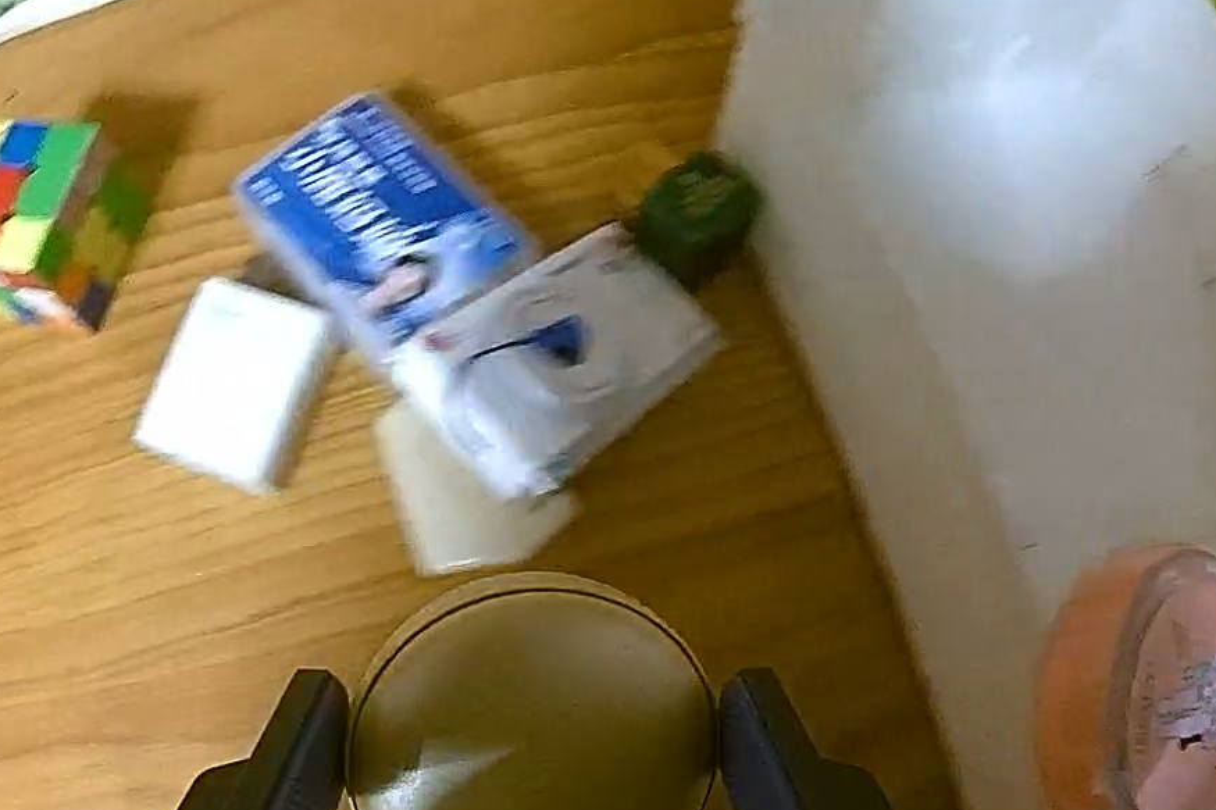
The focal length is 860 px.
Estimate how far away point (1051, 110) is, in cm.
31.3
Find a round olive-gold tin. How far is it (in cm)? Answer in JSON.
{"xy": [532, 745], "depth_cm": 10.9}
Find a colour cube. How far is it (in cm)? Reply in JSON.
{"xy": [27, 225], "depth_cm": 22.4}
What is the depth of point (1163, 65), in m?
0.282
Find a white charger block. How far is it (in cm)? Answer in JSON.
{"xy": [236, 406], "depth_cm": 24.4}
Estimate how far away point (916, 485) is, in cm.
23.1
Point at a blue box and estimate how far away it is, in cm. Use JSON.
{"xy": [381, 225], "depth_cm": 24.9}
